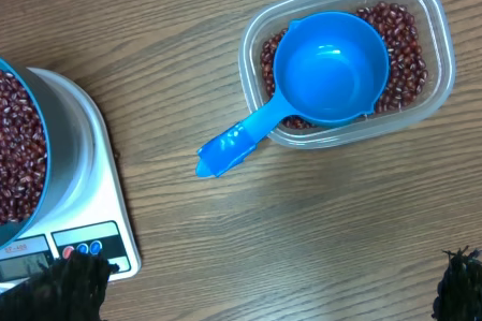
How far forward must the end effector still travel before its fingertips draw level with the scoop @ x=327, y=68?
9.3 inches.
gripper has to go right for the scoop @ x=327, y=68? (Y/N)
Y.
